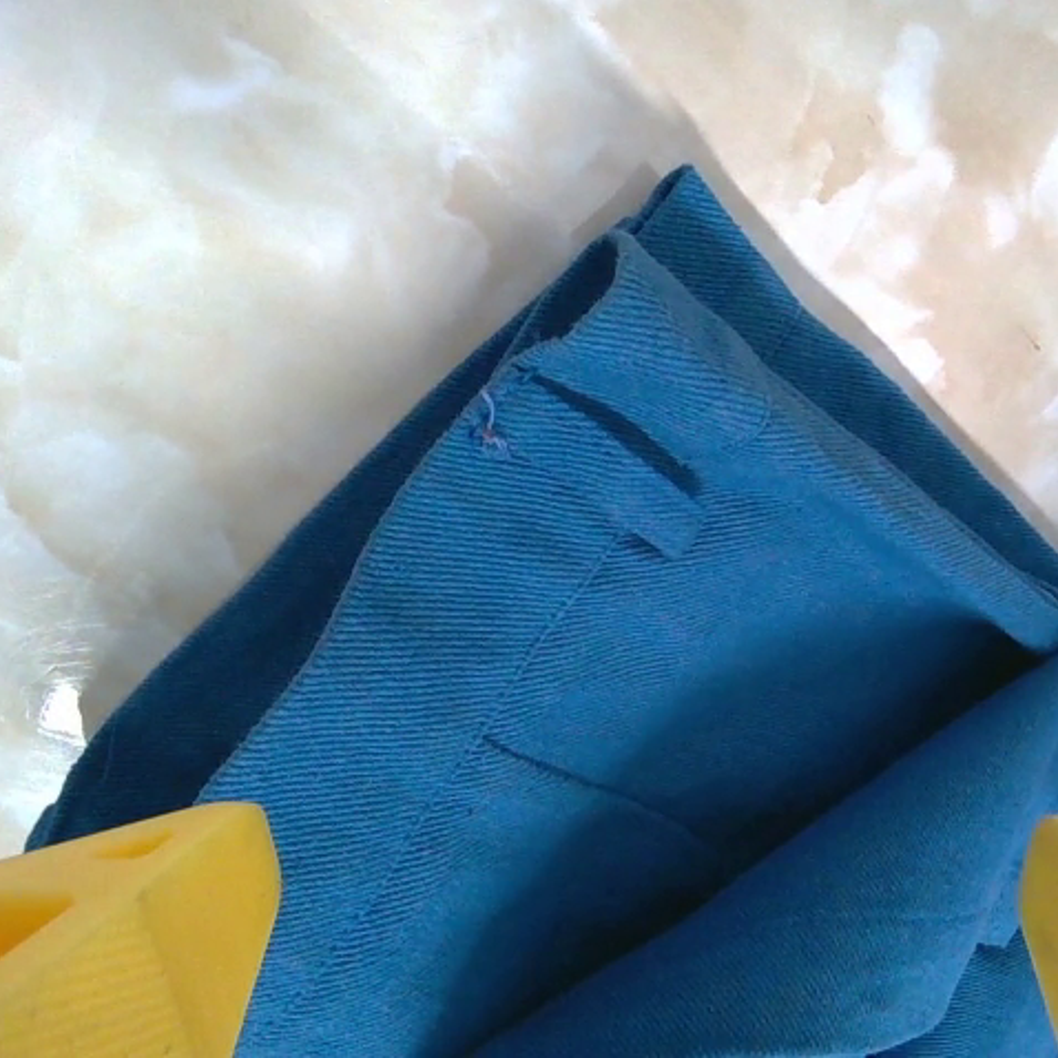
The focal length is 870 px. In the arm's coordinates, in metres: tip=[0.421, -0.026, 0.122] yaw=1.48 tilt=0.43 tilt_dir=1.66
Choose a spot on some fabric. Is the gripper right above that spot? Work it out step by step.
Fabric: at (656, 709)
Where the gripper would land: (484, 586)
Offset right in the image ~ 0.039 m
Offset up in the image ~ -0.043 m
Image right, in the arm's axes = (cos(yaw), sin(yaw)) = (cos(1.48), sin(1.48)) = (0.091, 0.996)
Image up, in the arm's axes = (-sin(yaw), cos(yaw)) = (-0.996, 0.091)
Move = offset right * image right + offset up * image up = 0.039 * (0.091, 0.996) + (-0.043) * (-0.996, 0.091) = (0.046, 0.035) m
New position = tip + move = (0.421, -0.026) + (0.046, 0.035) = (0.467, 0.009) m
Distance to move = sqrt(0.046**2 + 0.035**2) = 0.058 m
Lined up (within 0.02 m)? 0.058 >= 0.02, so no
